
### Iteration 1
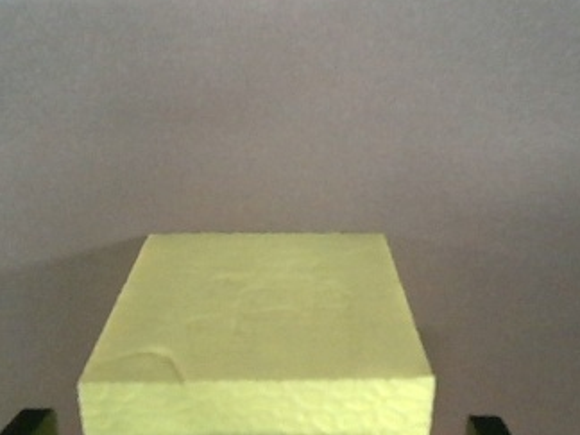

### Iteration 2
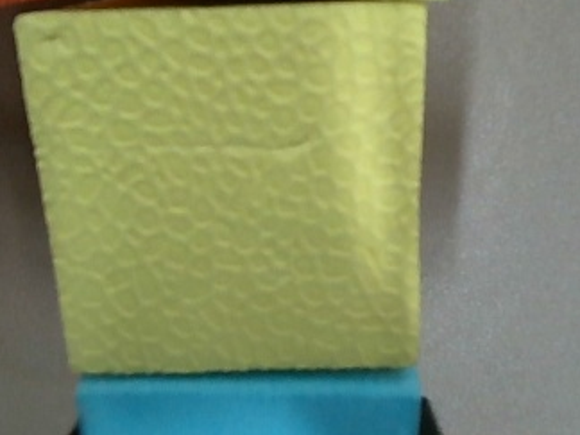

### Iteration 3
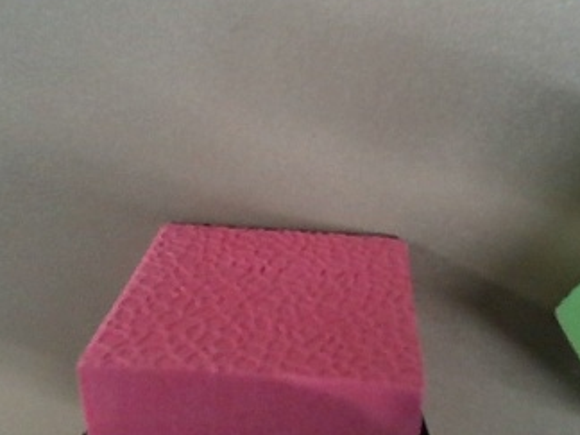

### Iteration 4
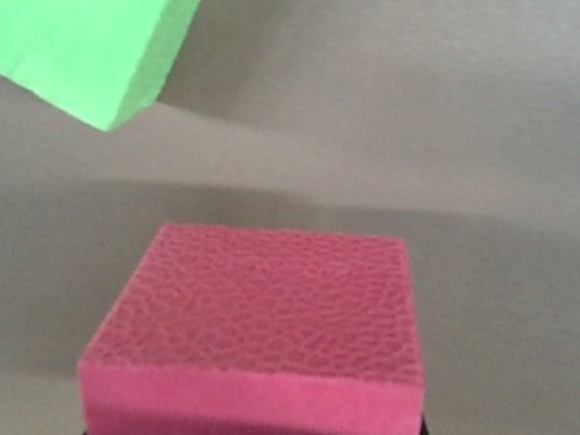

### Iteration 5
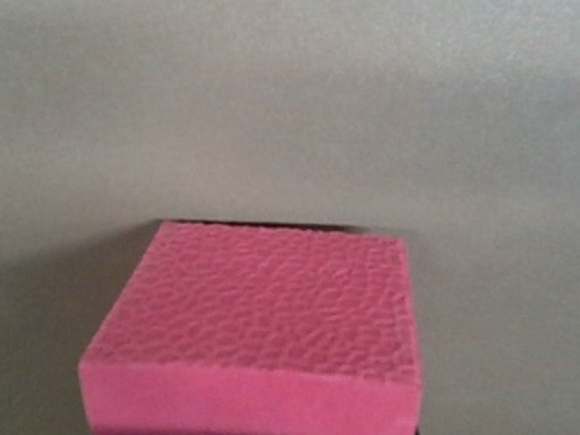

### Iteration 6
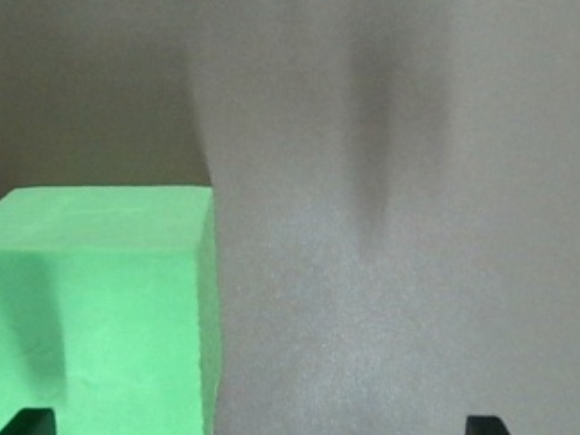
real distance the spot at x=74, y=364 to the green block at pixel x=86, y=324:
1.0 cm.
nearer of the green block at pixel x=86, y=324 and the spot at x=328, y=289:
The green block at pixel x=86, y=324.
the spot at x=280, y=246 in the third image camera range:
16.5 cm.
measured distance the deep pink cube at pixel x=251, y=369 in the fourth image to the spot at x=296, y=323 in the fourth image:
1.7 cm.
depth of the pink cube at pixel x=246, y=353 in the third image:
12.7 cm.
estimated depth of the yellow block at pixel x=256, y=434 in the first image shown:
12.0 cm.
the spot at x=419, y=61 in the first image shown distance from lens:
15.7 cm.
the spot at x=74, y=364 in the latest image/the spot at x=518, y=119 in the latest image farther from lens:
The spot at x=518, y=119 in the latest image.
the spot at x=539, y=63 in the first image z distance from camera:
15.7 cm.
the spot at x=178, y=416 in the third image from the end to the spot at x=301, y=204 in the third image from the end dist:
11.5 cm.
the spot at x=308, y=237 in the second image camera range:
10.9 cm.
